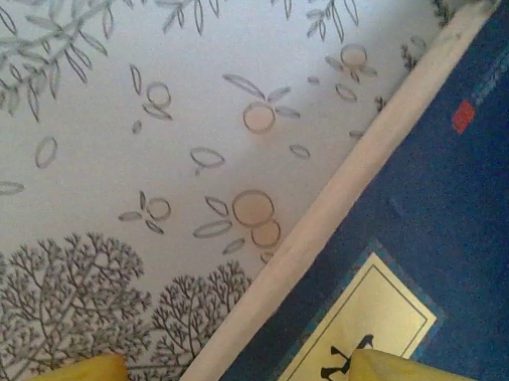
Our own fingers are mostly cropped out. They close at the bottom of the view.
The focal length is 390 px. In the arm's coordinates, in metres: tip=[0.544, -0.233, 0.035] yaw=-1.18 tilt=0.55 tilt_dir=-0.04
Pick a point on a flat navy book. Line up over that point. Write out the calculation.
Flat navy book: pixel (450, 238)
Spot straight below the gripper: (239, 372)
Gap right in the picture ≈ 0.060 m
Gap up in the picture ≈ 0.030 m
Picture right, in the arm's axes = (cos(yaw), sin(yaw)) = (cos(-1.18), sin(-1.18)) = (0.381, -0.925)
Picture up, in the arm's axes = (-sin(yaw), cos(yaw)) = (0.925, 0.381)
Move = gap right · picture right + gap up · picture up = 0.060 · (0.381, -0.925) + 0.030 · (0.925, 0.381) = (0.051, -0.044) m
Goal = tip + move = (0.544, -0.233) + (0.051, -0.044) = (0.595, -0.277) m
Length of the move = √(0.051² + (-0.044)²) = 0.067 m
Lined up before the move (within 0.02 m)? 0.067 ≥ 0.02, so no
